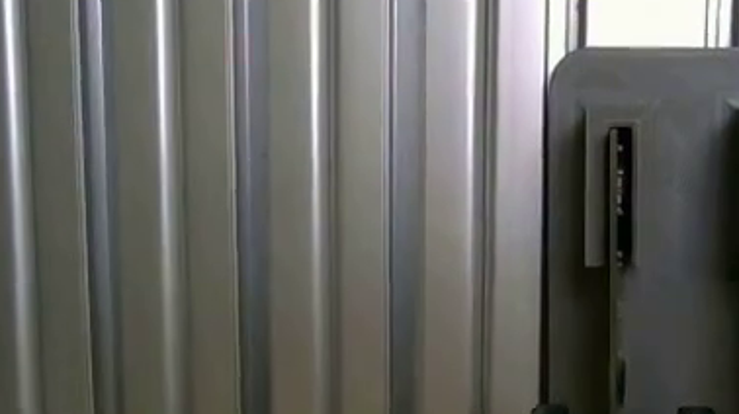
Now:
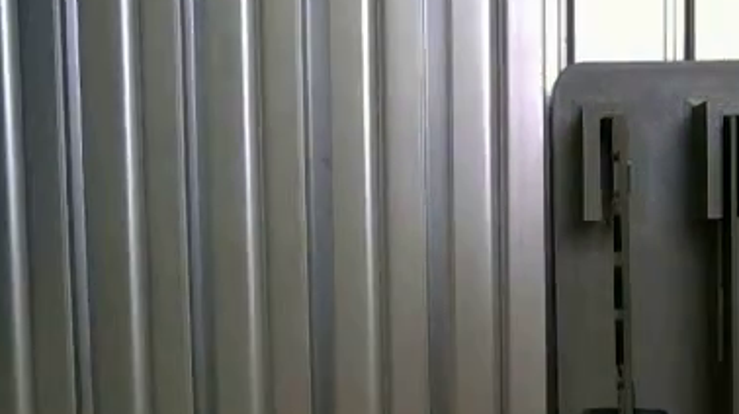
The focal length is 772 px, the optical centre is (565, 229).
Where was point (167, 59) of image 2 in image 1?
[61, 16]
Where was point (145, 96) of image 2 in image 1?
[34, 64]
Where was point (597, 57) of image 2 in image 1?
[614, 40]
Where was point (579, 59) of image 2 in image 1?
[591, 39]
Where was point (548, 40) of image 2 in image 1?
[553, 6]
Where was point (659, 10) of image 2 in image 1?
out of view
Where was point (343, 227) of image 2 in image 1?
[280, 240]
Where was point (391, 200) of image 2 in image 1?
[342, 208]
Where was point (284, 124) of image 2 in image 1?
[208, 105]
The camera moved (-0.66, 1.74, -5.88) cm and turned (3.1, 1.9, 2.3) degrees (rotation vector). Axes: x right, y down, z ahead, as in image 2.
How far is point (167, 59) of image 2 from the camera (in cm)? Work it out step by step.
Same point in image 1: (61, 16)
Lens distortion: too large to triangulate
Estimated depth ≈ 25.3 cm
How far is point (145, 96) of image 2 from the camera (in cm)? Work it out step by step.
Same point in image 1: (34, 64)
Lens distortion: too large to triangulate
Estimated depth ≈ 25.4 cm
